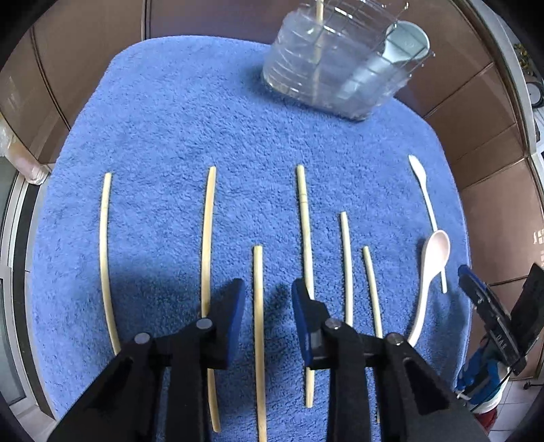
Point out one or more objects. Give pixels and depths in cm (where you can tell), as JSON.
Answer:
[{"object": "blue towel", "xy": [177, 112], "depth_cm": 14.4}, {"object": "clear holder", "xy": [340, 65]}, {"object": "light blue spoon", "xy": [405, 44]}]

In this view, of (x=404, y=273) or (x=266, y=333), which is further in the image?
(x=404, y=273)

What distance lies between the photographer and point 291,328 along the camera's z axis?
0.13 meters

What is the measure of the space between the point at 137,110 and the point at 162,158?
6.4 centimetres

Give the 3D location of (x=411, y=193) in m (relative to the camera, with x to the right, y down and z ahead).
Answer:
(0.172, -0.042, 0.207)

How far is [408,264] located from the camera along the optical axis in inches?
6.94

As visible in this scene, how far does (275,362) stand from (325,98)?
23.3cm

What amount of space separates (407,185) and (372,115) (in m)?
0.10

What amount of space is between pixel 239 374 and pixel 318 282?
0.08m

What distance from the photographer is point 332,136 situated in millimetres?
186

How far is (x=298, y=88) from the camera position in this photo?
166mm

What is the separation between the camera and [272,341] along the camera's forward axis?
122mm

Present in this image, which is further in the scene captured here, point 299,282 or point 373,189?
point 373,189

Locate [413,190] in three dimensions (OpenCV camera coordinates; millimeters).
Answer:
(177, -47, 210)

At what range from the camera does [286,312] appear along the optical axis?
13.0 cm

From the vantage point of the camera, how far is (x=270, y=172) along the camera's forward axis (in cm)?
15.4

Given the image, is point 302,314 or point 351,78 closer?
point 302,314

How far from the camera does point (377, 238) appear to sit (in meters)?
0.17
